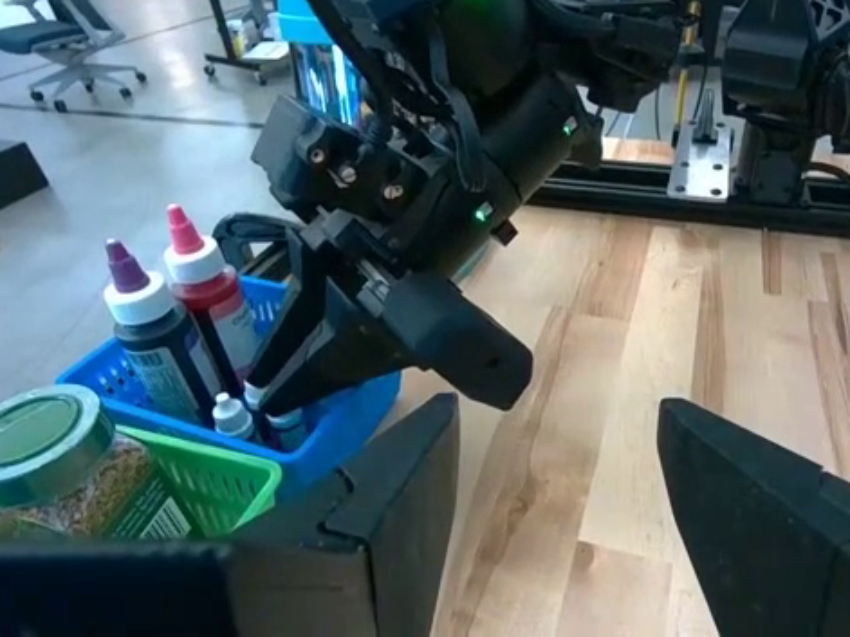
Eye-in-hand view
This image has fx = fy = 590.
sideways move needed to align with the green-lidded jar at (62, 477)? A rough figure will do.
About 158 millimetres left.

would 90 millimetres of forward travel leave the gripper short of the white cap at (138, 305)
Yes

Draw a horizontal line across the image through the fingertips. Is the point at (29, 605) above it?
No.

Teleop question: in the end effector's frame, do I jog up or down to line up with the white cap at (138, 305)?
You'd move down.

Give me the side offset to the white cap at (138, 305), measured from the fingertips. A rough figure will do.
189 millimetres left, approximately.

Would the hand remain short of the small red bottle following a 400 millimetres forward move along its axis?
No

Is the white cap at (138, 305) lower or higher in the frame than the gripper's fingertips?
The white cap at (138, 305) is higher in the frame.

